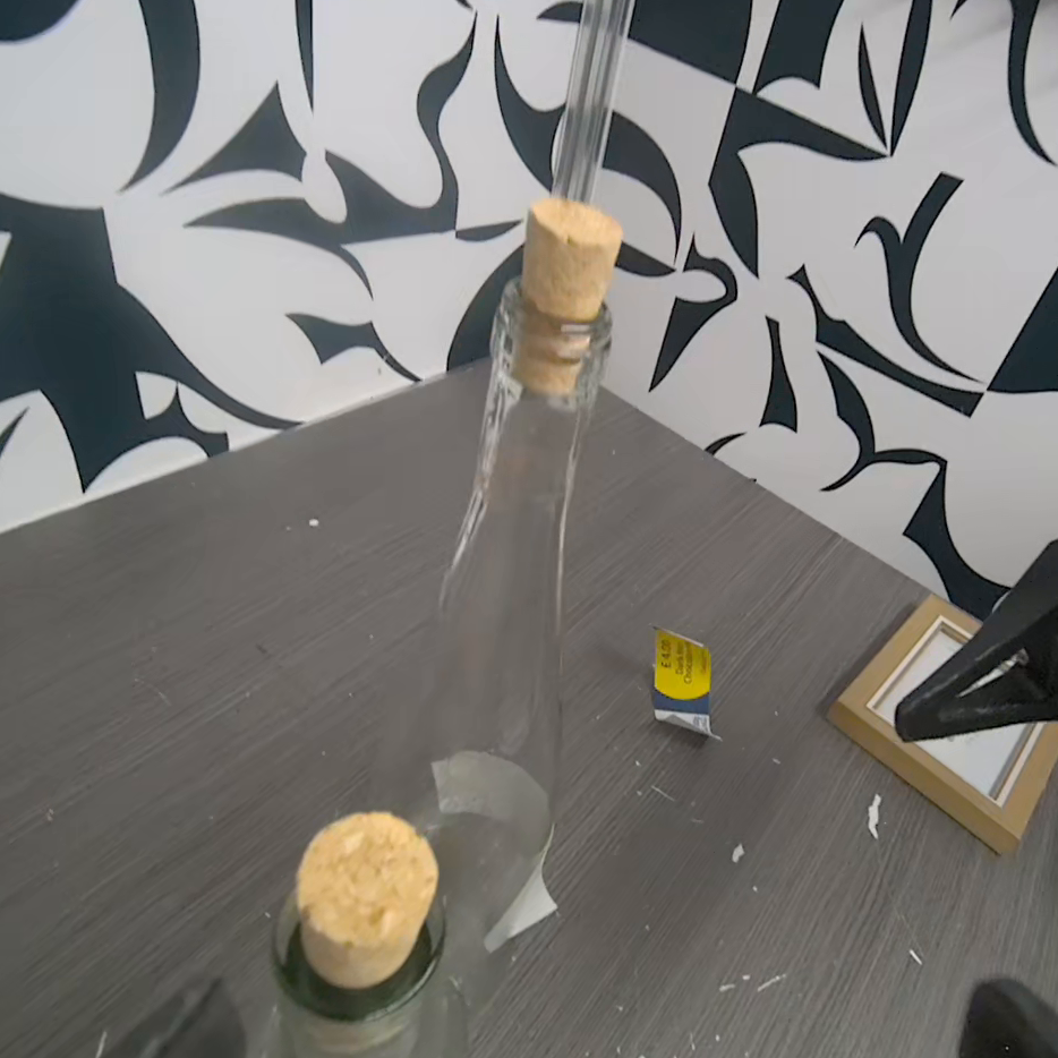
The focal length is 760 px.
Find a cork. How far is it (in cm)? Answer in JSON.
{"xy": [366, 881], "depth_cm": 12.2}
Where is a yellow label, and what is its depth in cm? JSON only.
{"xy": [683, 659], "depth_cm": 55.0}
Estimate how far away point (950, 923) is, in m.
0.47
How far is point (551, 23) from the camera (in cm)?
71.8
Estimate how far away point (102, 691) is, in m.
0.45
